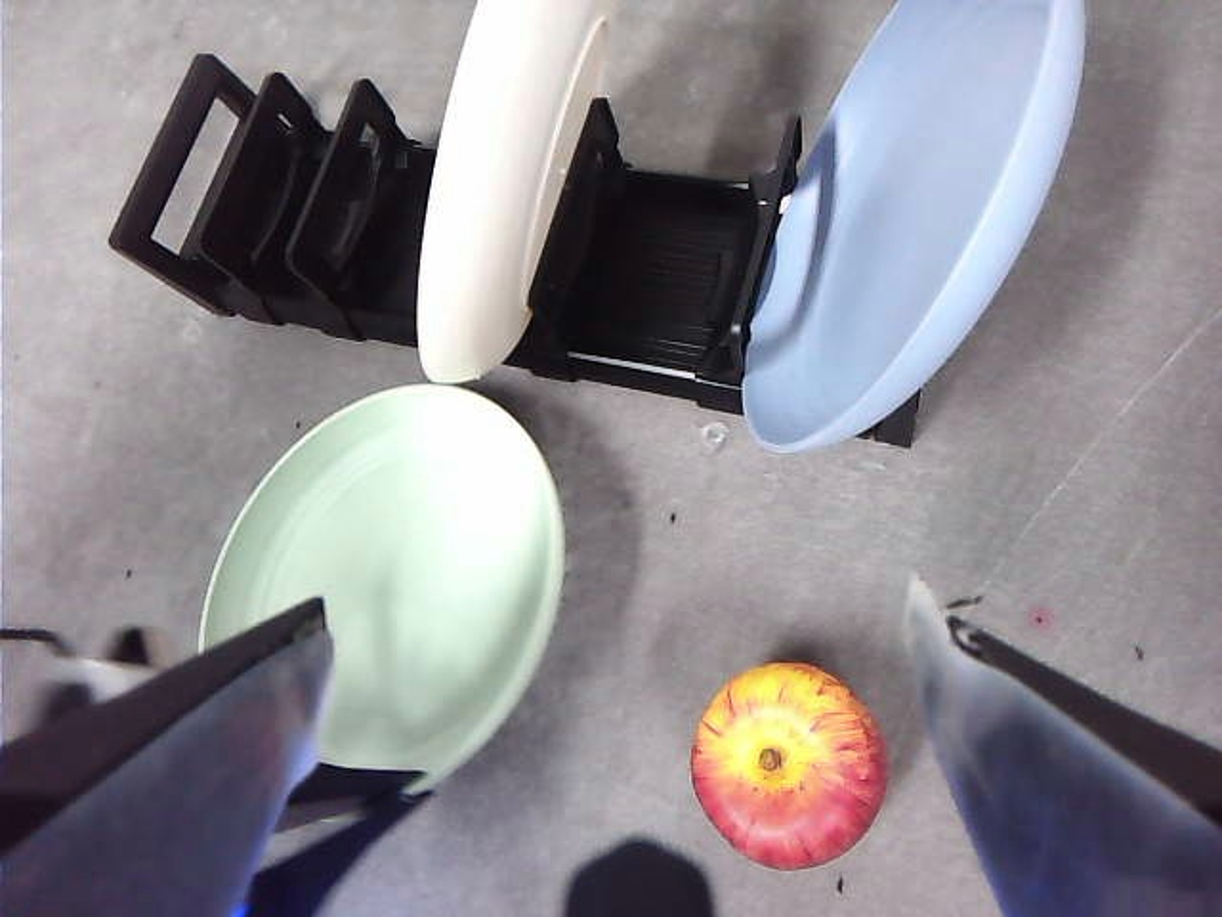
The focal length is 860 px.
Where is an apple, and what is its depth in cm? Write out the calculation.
Pixel: (787, 767)
Edge pixels: (719, 828), (857, 702)
Size in pixels = √((857 − 719)² + (828 − 702)²) = 187 px
Real size ≈ 6.6 cm
Depth = focal length × real size ÷ size in pixels = 860 × 6.6 ÷ 187 = 30.4 cm
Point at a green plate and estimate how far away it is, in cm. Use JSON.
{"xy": [392, 562], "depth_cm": 42.9}
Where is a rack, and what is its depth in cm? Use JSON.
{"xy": [650, 251], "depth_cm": 43.9}
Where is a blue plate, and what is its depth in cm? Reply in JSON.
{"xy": [917, 213], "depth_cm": 31.3}
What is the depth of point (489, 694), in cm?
39.2
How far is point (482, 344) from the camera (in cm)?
33.4
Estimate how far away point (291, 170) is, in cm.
48.4
